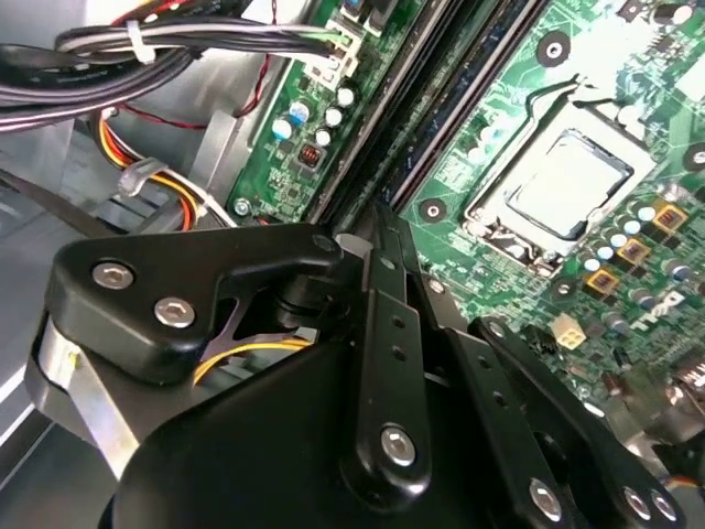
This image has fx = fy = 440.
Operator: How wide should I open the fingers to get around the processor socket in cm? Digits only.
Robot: 6.7
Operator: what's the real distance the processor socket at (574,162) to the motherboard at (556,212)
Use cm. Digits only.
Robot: 2.1
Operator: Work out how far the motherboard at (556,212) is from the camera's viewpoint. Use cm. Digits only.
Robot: 18.2
